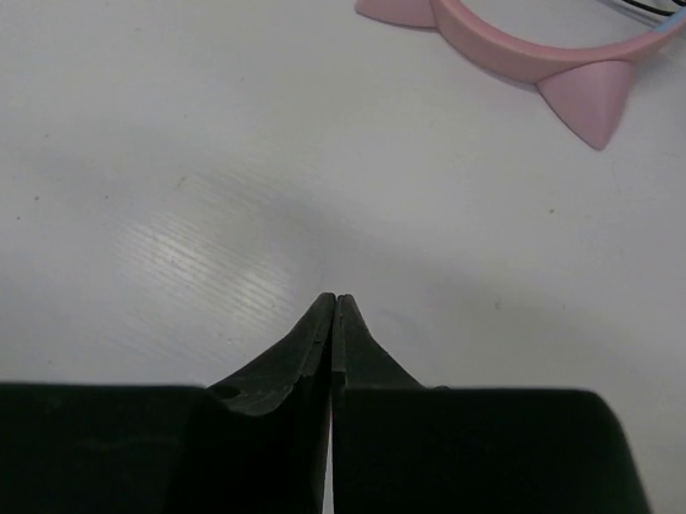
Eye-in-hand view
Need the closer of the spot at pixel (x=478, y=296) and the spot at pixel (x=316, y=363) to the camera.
The spot at pixel (x=316, y=363)
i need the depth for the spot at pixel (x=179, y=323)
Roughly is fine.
25 centimetres
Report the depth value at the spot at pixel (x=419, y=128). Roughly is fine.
27 centimetres
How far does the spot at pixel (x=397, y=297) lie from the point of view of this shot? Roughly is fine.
25 centimetres
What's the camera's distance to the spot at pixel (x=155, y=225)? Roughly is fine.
26 centimetres
